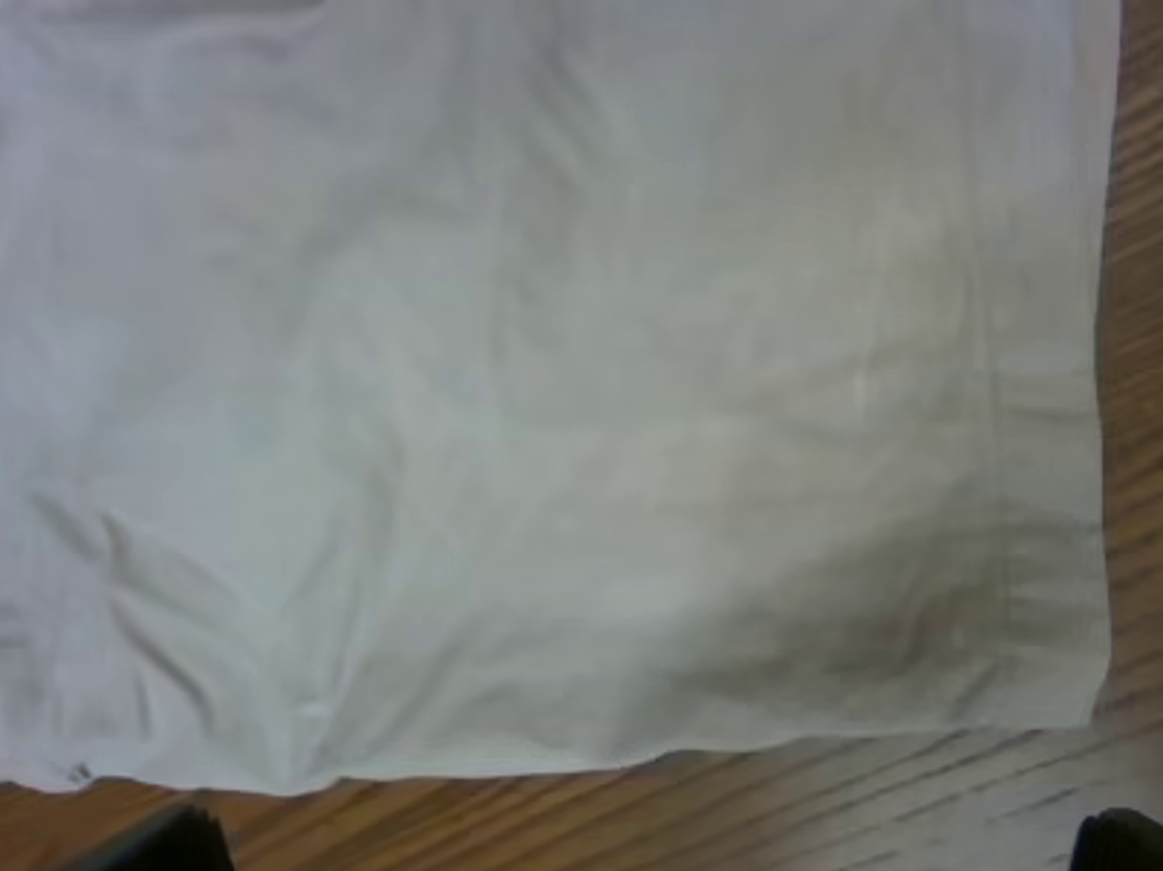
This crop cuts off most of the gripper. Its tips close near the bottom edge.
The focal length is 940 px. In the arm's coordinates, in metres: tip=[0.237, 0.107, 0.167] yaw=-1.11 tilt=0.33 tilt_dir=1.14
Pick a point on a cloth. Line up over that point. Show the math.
Cloth: pixel (414, 390)
Going straight down, the gripper lands at: (781, 530)
Offset right in the picture ~ -0.114 m
Offset up in the picture ~ 0.039 m
Picture right, in the arm's axes = (cos(yaw), sin(yaw)) = (cos(-1.11), sin(-1.11)) = (0.445, -0.896)
Picture up, in the arm's axes = (-sin(yaw), cos(yaw)) = (0.896, 0.445)
Move = offset right * picture right + offset up * picture up = -0.114 * (0.445, -0.896) + 0.039 * (0.896, 0.445) = (-0.016, 0.119) m
New position = tip + move = (0.237, 0.107) + (-0.016, 0.119) = (0.221, 0.226) m
Length of the move = sqrt((-0.016)**2 + 0.119**2) = 0.120 m
Lined up to begin with (within 0.02 m)? 0.120 >= 0.02, so no
